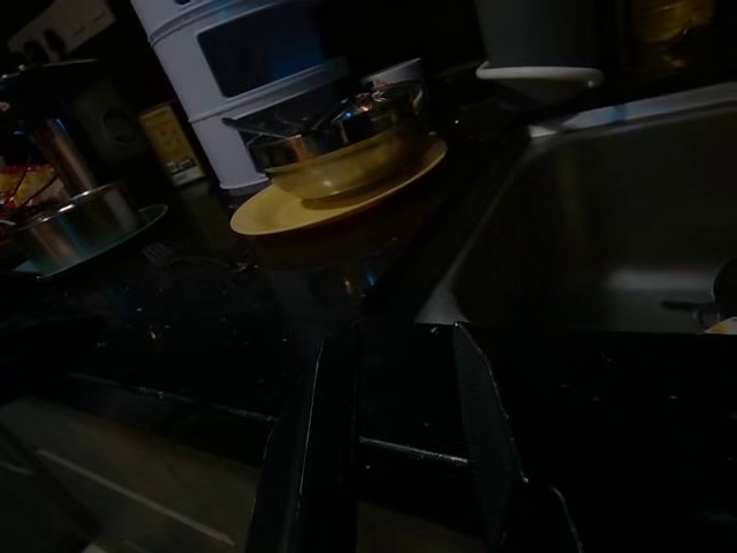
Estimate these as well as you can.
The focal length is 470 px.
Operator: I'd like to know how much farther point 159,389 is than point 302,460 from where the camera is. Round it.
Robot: Around 0.17 m.
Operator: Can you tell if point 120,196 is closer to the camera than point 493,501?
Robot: Nope.
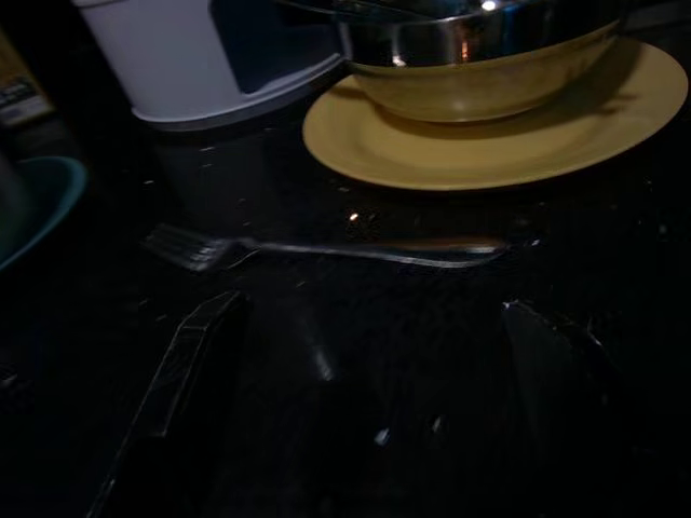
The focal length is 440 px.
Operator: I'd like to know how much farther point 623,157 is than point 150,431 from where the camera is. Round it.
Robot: Around 0.14 m.
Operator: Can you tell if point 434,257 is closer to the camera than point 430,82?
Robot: Yep.
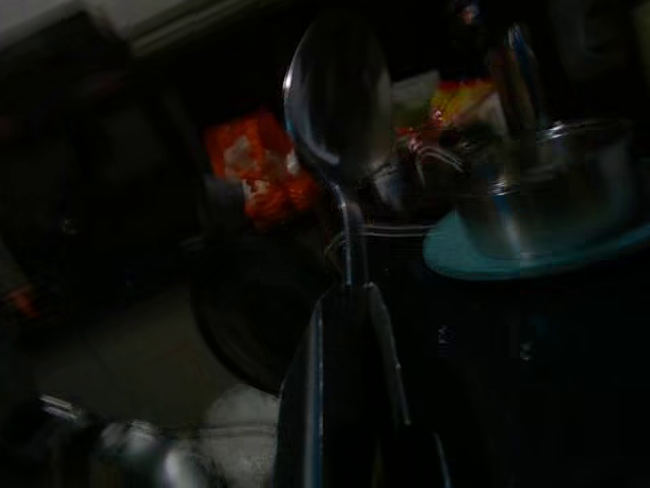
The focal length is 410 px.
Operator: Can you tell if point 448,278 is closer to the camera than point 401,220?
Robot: Yep.
